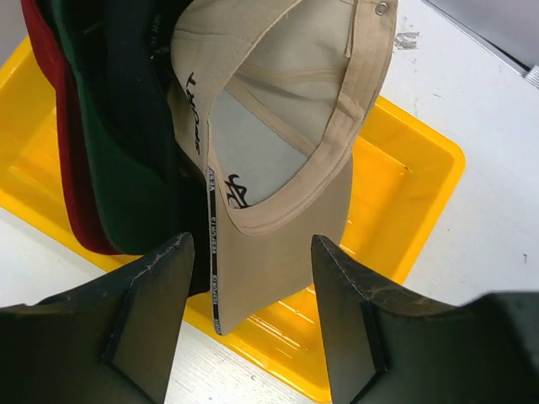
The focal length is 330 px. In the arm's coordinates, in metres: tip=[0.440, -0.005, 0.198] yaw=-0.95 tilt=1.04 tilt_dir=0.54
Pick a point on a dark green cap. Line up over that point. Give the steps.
Dark green cap: pixel (118, 168)
Going straight down, the gripper lands at: (234, 249)
Offset right in the picture ≈ -0.085 m
Offset up in the picture ≈ 0.053 m
Picture right, in the arm's axes = (cos(yaw), sin(yaw)) = (cos(-0.95), sin(-0.95)) = (0.582, -0.813)
Picture up, in the arm's axes = (-sin(yaw), cos(yaw)) = (0.813, 0.582)
Move = offset right × picture right + offset up × picture up = -0.085 × (0.582, -0.813) + 0.053 × (0.813, 0.582) = (-0.006, 0.100) m
New position = tip + move = (0.440, -0.005) + (-0.006, 0.100) = (0.434, 0.095) m
Distance to move = √((-0.006)² + 0.100²) = 0.100 m
Lined up before moving (within 0.02 m)? 0.100 ≥ 0.02, so no
